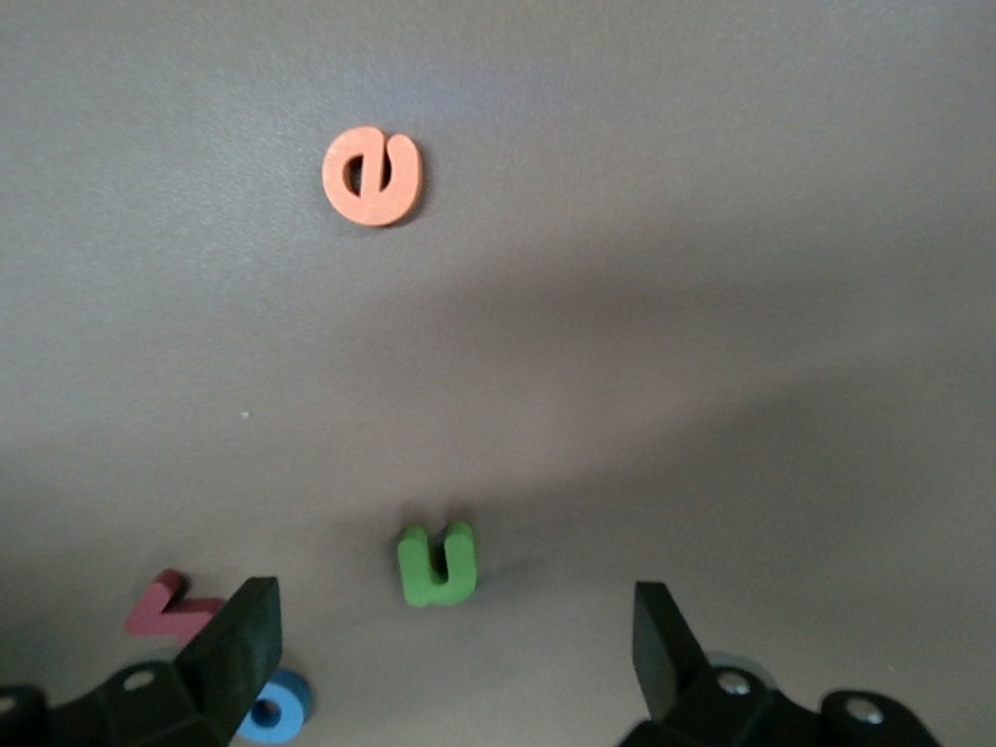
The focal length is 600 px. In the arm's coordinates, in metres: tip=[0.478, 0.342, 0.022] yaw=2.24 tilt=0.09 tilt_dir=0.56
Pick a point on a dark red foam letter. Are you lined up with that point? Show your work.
Dark red foam letter: at (159, 623)
Where the gripper would land: (466, 556)
Offset right in the image ≈ -0.097 m
Offset up in the image ≈ -0.021 m
Image right, in the arm's axes = (cos(yaw), sin(yaw)) = (cos(2.24), sin(2.24)) = (-0.620, 0.784)
Image up, in the arm's axes = (-sin(yaw), cos(yaw)) = (-0.784, -0.620)
Move = offset right × image right + offset up × image up = -0.097 × (-0.620, 0.784) + (-0.021) × (-0.784, -0.620) = (0.077, -0.063) m
Goal = tip + move = (0.478, 0.342) + (0.077, -0.063) = (0.555, 0.279) m
Distance to move = √(0.077² + (-0.063)²) = 0.099 m
Lined up (within 0.02 m)? 0.099 ≥ 0.02, so no
